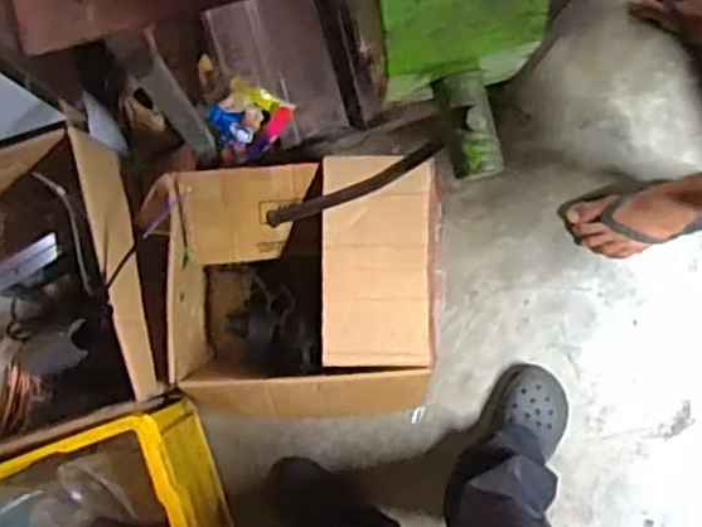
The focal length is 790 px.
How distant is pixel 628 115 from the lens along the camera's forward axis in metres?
1.36

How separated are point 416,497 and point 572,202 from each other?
56.0cm

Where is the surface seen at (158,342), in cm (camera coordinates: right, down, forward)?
(-27.4, 11.2, 111.3)

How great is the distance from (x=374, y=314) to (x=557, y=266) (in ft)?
1.38

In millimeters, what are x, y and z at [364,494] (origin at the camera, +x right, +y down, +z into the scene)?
(23, 391, 1346)

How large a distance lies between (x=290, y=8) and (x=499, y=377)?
67.4 centimetres

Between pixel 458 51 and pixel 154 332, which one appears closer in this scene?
pixel 458 51

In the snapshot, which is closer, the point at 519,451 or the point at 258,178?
the point at 258,178

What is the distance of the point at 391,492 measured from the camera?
1.33 meters

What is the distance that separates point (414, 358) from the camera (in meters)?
1.07

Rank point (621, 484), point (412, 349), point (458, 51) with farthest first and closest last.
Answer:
1. point (621, 484)
2. point (412, 349)
3. point (458, 51)

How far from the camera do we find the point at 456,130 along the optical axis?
1.668 ft

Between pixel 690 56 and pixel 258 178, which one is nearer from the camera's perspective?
pixel 258 178

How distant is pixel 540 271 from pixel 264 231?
0.50 metres

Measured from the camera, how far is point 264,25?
1.19 meters

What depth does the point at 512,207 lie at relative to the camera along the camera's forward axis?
1.40 m

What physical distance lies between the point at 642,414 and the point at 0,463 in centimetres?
99.2

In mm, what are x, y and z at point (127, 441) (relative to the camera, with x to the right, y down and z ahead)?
(-315, 252, 1106)

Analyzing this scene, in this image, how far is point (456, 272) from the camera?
1.38 meters

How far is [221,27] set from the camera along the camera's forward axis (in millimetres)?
1205

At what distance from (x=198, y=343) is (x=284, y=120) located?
37.3 centimetres

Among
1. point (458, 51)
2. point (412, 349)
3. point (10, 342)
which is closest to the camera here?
point (458, 51)

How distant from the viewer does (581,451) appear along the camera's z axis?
133.2 centimetres
